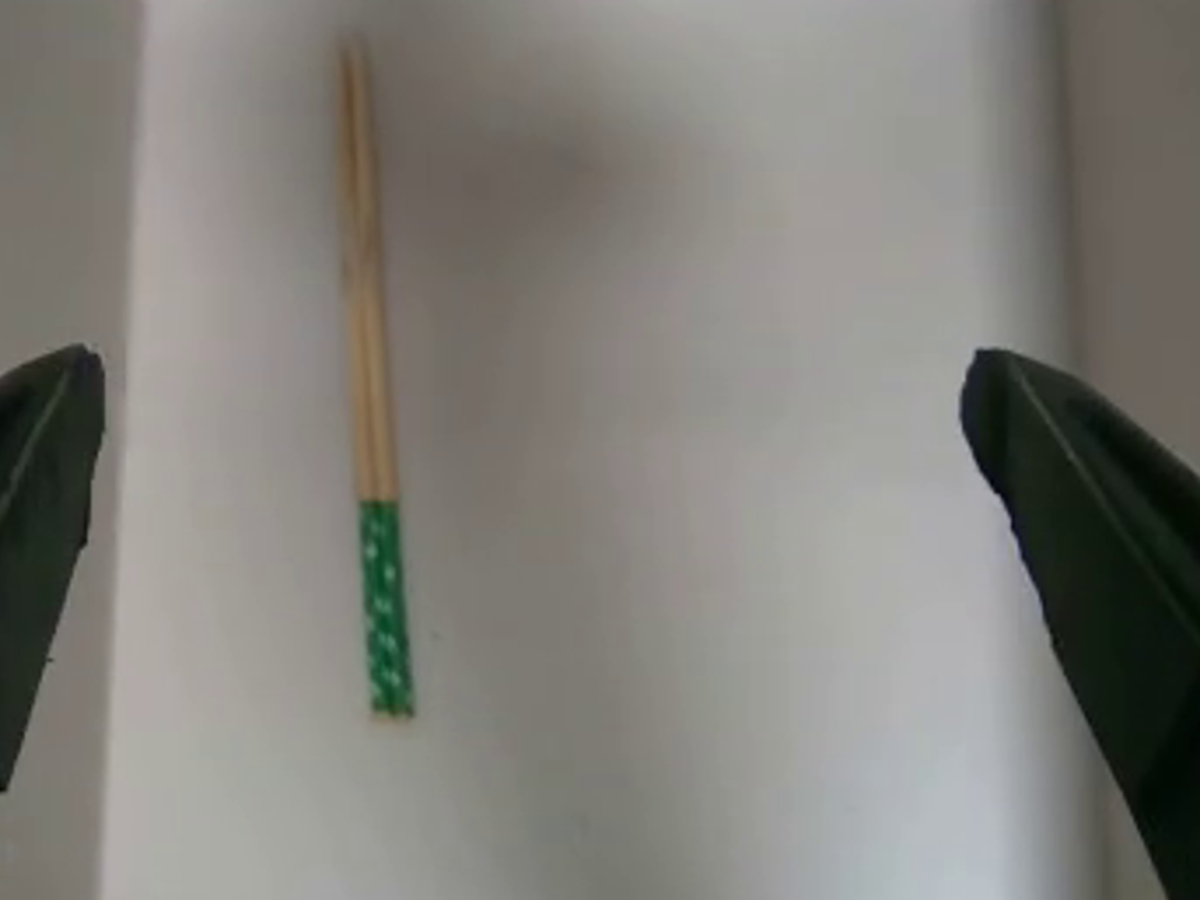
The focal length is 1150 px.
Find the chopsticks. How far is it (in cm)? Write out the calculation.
Location: (376, 379)
Endpoints: (345, 47), (392, 717)
Apparent size = √((392 - 345)² + (717 - 47)²) = 672 px
Real size ≈ 23.5 cm
Distance from the camera = focal length · real size / apparent size = 1150 · 23.5 / 672 = 40.2 cm
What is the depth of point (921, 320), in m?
0.39
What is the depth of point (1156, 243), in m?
0.30
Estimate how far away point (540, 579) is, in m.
0.39
